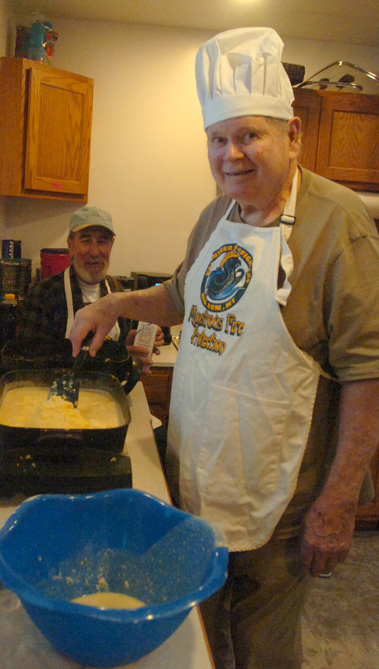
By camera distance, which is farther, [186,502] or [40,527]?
[186,502]

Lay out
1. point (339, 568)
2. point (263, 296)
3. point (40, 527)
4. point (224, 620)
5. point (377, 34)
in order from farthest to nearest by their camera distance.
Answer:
point (377, 34), point (339, 568), point (224, 620), point (263, 296), point (40, 527)

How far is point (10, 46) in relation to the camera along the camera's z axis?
8.57 ft

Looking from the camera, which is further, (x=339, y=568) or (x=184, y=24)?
(x=184, y=24)

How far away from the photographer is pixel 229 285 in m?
0.97

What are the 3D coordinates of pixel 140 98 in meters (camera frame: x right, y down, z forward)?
(-0.28, -1.37, 2.83)

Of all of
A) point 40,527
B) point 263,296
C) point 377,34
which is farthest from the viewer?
point 377,34

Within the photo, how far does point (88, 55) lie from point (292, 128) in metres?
2.27

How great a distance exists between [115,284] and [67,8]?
1.50 metres

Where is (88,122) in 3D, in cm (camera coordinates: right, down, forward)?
(-54, -113, 259)

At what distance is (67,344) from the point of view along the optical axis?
1.36 m

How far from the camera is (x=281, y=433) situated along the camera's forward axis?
3.01 ft

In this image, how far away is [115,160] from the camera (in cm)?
287

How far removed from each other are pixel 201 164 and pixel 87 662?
9.09 feet

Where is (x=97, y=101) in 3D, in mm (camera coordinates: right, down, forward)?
(-528, -1337, 2793)

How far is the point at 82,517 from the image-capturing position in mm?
683

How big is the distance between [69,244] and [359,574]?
6.75ft

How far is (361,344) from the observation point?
2.86 feet

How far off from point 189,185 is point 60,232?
82 centimetres

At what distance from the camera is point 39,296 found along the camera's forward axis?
214 cm

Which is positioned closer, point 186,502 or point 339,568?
point 186,502

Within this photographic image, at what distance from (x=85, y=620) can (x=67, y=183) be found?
2447 millimetres

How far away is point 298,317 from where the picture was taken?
91 cm
